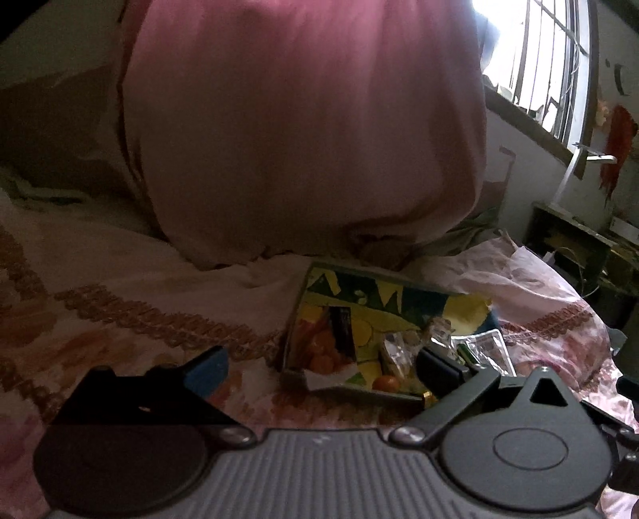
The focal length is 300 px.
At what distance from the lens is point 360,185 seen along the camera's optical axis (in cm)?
62.2

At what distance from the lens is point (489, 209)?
888 mm

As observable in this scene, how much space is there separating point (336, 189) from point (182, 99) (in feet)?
1.268

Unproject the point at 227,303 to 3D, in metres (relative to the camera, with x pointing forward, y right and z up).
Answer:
(0.415, -0.138, -0.039)

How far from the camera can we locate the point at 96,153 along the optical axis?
535 millimetres

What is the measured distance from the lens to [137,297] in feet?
1.183

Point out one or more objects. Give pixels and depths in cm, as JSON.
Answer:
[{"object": "orange packet", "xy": [320, 351], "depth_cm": 36.0}, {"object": "bedspread", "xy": [120, 303], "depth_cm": 33.8}, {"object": "pink garment", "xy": [303, 131], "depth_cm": 55.8}, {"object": "shallow tray", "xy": [356, 393], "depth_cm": 32.9}]

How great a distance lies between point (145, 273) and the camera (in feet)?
1.319

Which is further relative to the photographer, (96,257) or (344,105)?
(344,105)

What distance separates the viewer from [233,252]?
0.575 metres

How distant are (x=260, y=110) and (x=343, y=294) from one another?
0.406m

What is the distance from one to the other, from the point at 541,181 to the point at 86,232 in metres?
1.409

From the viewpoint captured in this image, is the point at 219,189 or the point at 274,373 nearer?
the point at 274,373

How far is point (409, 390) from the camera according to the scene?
34.9cm

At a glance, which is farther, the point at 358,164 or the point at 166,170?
the point at 358,164

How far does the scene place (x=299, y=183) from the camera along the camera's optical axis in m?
0.618

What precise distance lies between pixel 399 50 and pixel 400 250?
18.91 inches

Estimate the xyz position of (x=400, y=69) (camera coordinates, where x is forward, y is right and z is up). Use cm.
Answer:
(49.9, 16.4, 43.9)
